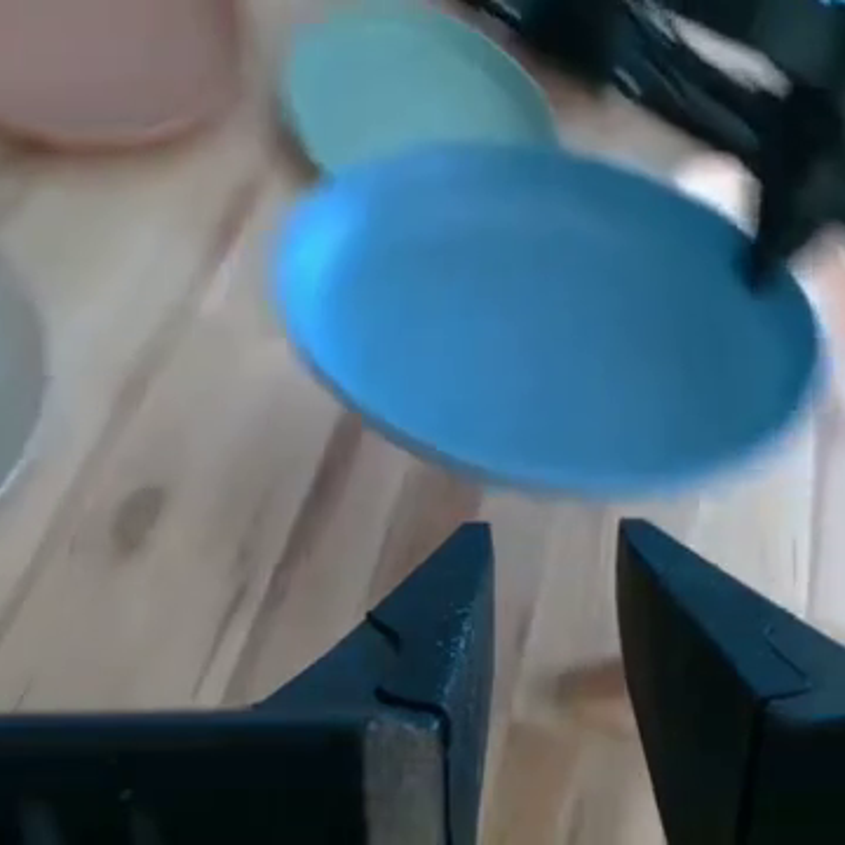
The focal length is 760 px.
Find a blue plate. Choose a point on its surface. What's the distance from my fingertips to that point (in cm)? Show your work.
Where the fingertips would meet: at (561, 555), depth ~ 10.9 cm
Blue plate: at (543, 318), depth ~ 29.0 cm
Forward = object depth - fingertip depth = 29.0 - 10.9 = 18.1 cm
Right of the fingertips ~ 1.0 cm
Down from the fingertips ~ -5.9 cm
Total distance = sqrt(forward**2 + right**2 + down**2) = sqrt(18.1**2 + 1.0**2 + (-5.9)**2) = 19.1 cm
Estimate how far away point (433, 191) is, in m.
0.302
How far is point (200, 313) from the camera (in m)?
0.389
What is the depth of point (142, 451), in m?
0.352
